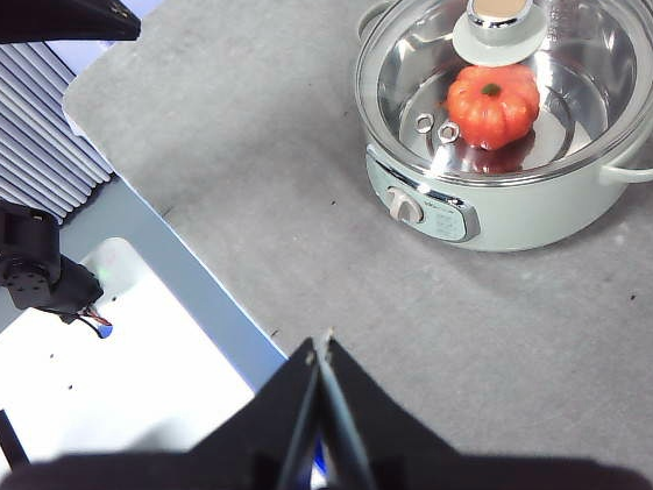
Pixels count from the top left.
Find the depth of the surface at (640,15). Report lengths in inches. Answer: About 16.3 in from the camera.
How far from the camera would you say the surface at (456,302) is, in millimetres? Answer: Depth: 496 mm.
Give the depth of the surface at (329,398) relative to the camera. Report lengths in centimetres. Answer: The depth is 10.4 cm.
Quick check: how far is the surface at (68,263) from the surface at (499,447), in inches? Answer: The distance is about 19.0 in.
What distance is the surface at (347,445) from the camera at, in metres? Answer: Around 0.089 m.
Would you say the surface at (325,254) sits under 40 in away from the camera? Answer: yes
